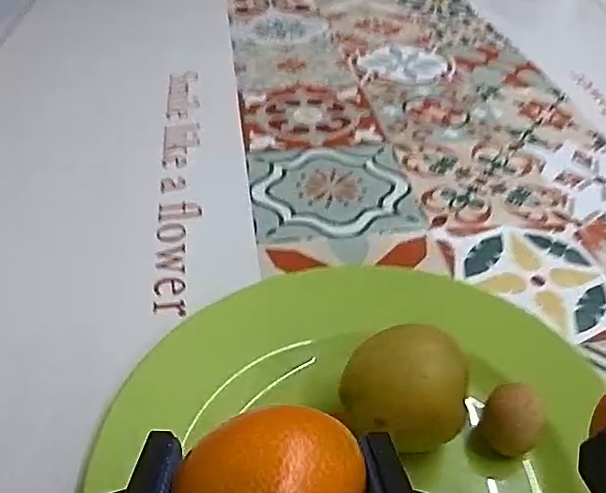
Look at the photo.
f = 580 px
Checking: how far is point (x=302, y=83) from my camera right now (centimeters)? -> 46.5
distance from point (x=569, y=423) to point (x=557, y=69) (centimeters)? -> 42.6
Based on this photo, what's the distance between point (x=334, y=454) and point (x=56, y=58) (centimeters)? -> 54.7
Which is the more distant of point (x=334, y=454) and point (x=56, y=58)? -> point (x=56, y=58)
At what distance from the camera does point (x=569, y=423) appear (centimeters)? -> 21.5
